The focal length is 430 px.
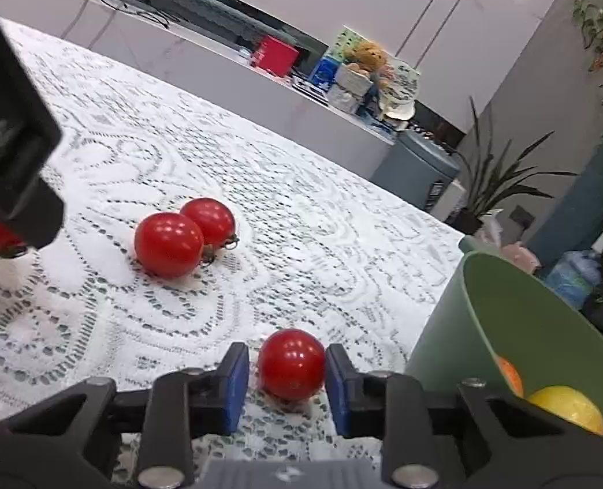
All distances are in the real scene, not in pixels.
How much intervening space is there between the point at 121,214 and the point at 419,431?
0.192 metres

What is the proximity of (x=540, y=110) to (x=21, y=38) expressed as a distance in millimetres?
2142

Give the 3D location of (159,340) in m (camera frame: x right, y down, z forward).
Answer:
(-0.057, 0.039, 0.166)

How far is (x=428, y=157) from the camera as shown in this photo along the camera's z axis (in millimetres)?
1390

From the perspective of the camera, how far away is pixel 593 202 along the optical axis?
83.58 inches

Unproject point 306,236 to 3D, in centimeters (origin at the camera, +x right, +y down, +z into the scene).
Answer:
(0.4, -0.6, 31.2)

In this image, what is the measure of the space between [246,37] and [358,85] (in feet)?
1.650

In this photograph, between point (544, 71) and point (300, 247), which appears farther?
point (544, 71)

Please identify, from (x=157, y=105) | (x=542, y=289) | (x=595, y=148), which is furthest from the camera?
(x=595, y=148)

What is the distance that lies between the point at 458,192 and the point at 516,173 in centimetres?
31.0

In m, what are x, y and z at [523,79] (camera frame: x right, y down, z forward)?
(1.054, -0.784, 1.752)

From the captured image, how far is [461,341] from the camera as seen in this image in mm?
129

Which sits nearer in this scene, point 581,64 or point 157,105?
point 157,105

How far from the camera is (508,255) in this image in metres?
1.991

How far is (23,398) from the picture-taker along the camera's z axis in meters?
0.111

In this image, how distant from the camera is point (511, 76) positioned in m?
1.744

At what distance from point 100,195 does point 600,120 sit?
8.144ft

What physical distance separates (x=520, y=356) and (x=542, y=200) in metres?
2.272

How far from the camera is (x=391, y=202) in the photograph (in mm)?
514

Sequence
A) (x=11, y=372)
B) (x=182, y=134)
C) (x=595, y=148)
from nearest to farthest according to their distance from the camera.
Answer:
(x=11, y=372) → (x=182, y=134) → (x=595, y=148)

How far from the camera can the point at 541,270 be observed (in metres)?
2.285

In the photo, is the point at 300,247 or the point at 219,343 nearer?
the point at 219,343

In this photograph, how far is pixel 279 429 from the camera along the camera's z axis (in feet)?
0.525
